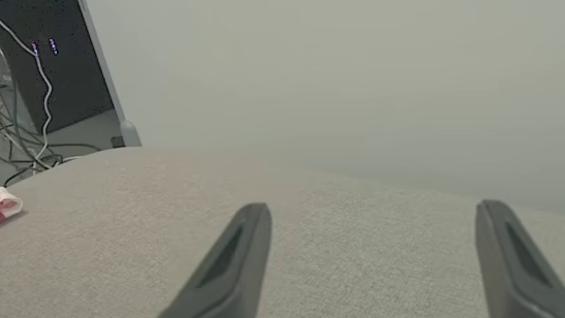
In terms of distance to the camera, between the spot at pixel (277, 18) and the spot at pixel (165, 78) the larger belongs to the spot at pixel (165, 78).
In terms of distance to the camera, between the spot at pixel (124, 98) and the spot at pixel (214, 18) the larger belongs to the spot at pixel (124, 98).
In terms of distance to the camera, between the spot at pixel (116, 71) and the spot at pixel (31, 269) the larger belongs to the spot at pixel (116, 71).
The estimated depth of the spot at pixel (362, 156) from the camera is 81.5 centimeters.
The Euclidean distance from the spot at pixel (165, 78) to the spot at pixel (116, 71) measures 14.2 centimeters.
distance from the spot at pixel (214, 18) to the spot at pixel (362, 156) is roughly 33.9 centimeters
